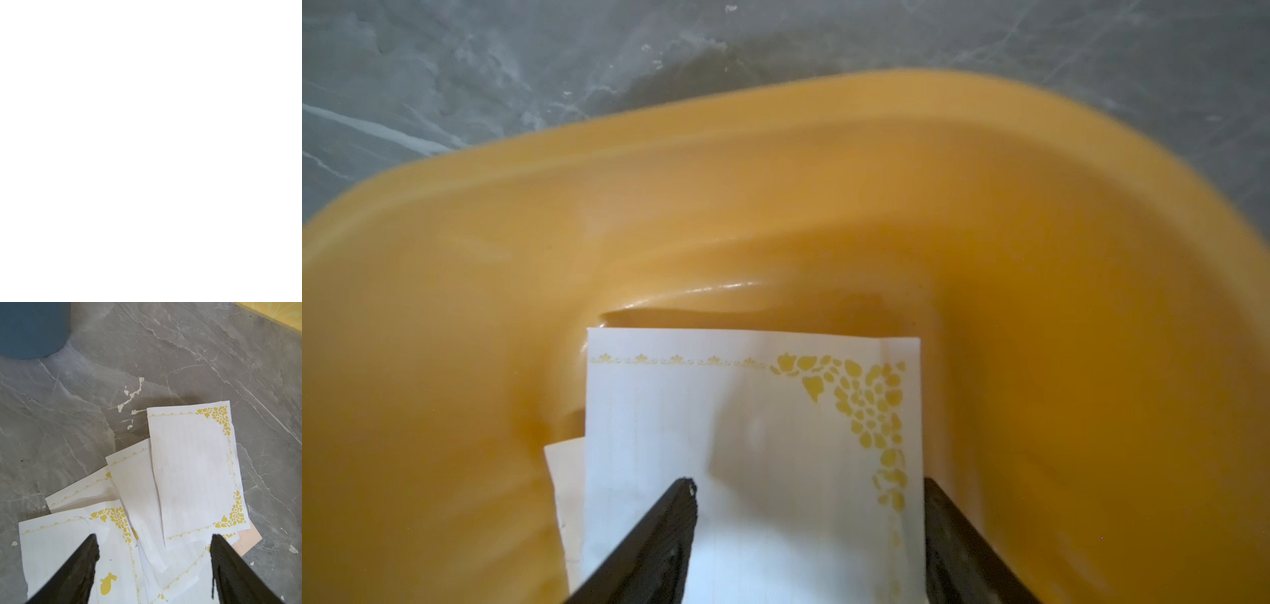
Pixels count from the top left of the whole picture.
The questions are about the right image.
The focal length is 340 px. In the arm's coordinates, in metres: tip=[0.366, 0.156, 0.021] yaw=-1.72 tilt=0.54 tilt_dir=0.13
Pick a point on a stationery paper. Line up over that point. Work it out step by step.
Stationery paper: at (751, 444)
Where the gripper would land: (799, 497)
Gap right in the picture ≈ -0.013 m
Gap up in the picture ≈ 0.013 m
Picture right, in the arm's axes = (cos(yaw), sin(yaw)) = (cos(-1.72), sin(-1.72)) = (-0.149, -0.989)
Picture up, in the arm's axes = (-sin(yaw), cos(yaw)) = (0.989, -0.149)
Move = gap right × picture right + gap up × picture up = -0.013 × (-0.149, -0.989) + 0.013 × (0.989, -0.149) = (0.015, 0.011) m
New position = tip + move = (0.366, 0.156) + (0.015, 0.011) = (0.381, 0.167) m
Distance to move = √(0.015² + 0.011²) = 0.019 m
Lined up before moving (within 0.02 m)? 0.019 < 0.02, so yes
